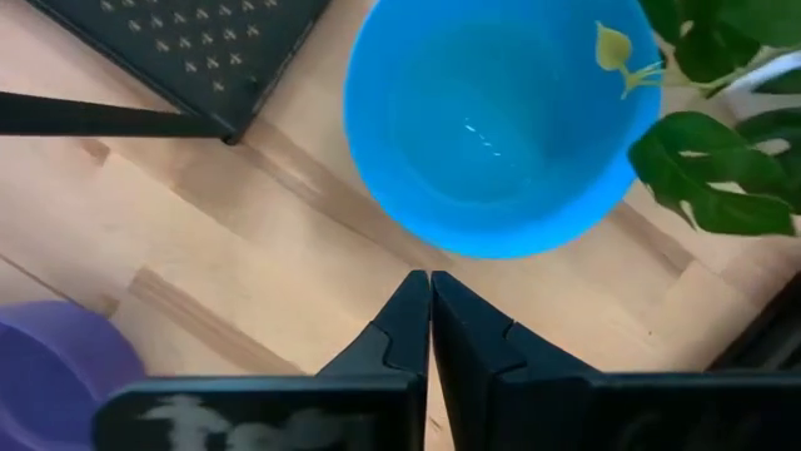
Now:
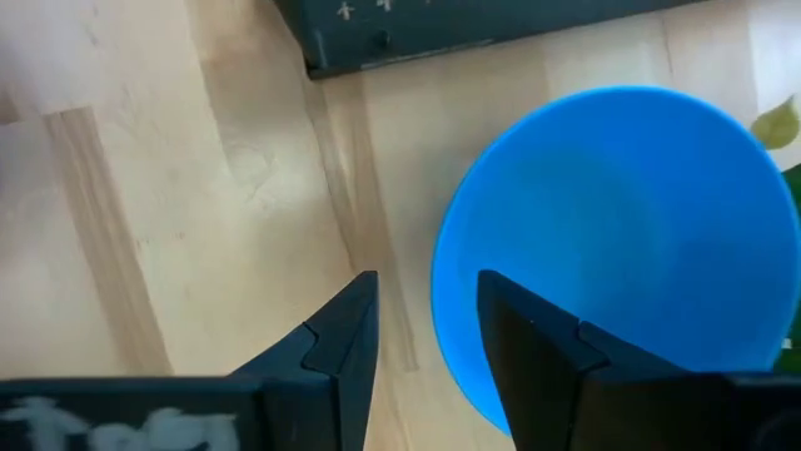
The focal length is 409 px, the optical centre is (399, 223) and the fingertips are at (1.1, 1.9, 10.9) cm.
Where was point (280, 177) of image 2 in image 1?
[270, 215]
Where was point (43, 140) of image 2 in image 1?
[138, 302]
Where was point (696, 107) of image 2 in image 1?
out of view
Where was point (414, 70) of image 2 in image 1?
[287, 82]
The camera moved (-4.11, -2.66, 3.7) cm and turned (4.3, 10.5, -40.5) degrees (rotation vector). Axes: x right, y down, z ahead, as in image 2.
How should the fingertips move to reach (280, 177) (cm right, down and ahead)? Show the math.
Match in image 1: (270, 215)
Lens distortion: small
Without the rotation = (270, 215) rotated by (-4.3, -10.5, 40.5) degrees = (218, 130)
Disparity in x = 218 − 280 = -62 px
Pixels from centre = 218 − 399 = -181 px
Depth = (focal length × move right − pixels from centre × move ahead) ÷ disparity = (409 × (-4.11) − (-181) × 3.7) ÷ (-62) = (-1680.99 − (-669.7)) ÷ (-62) = -1011.29 ÷ (-62) = 16.3 cm
Right of the camera = (x − centre x) × depth ÷ focal length = (280 − 399) × 16.3 ÷ 409 = -4.7 cm
Down from the camera = (y − centre y) × depth ÷ focal length = (177 − 223) × 16.3 ÷ 409 = -1.8 cm
Offset = (right, down, depth) − fingertips = (-4.7, -1.8, 16.3) − (1.1, 1.9, 10.9) = (-5.8, -3.7, 5.4) cm
If I closed now, would that point be between the fingertips? no
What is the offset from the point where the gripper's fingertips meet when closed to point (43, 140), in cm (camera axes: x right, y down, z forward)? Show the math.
Match in image 1: (138, 302)
Lens distortion: small
Without the rotation = (138, 302) rotated by (-4.3, -10.5, 40.5) degrees = (25, 99)
Disparity in y = 99 − 140 = -41 px
Pixels from centre = 99 − 223 = -124 px
Depth = (focal length × move down − pixels from centre × move ahead) ÷ disparity = (409 × (-2.66) − (-124) × 3.7) ÷ (-41) = (-1087.94 − (-458.8)) ÷ (-41) = -629.14 ÷ (-41) = 15.3 cm
Right of the camera ≈ -13.5 cm
Down from the camera ≈ -3.1 cm
Offset = (right, down, depth) − fingertips = (-13.5, -3.1, 15.3) − (1.1, 1.9, 10.9) = (-14.6, -5.0, 4.4) cm
If I closed now, would that point be between the fingertips? no
